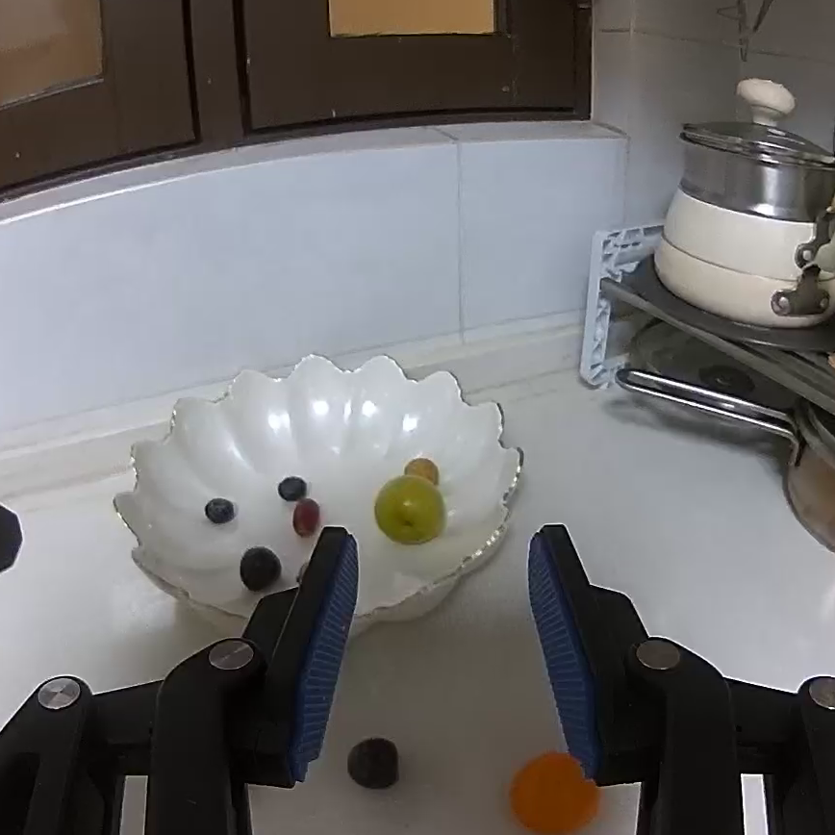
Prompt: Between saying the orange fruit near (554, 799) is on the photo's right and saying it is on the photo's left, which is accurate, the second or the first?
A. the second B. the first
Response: B

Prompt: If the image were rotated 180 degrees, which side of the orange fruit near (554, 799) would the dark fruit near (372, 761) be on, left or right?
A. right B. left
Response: A

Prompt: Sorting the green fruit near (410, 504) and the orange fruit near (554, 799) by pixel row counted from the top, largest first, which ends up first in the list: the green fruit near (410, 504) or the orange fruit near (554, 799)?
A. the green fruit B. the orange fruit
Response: B

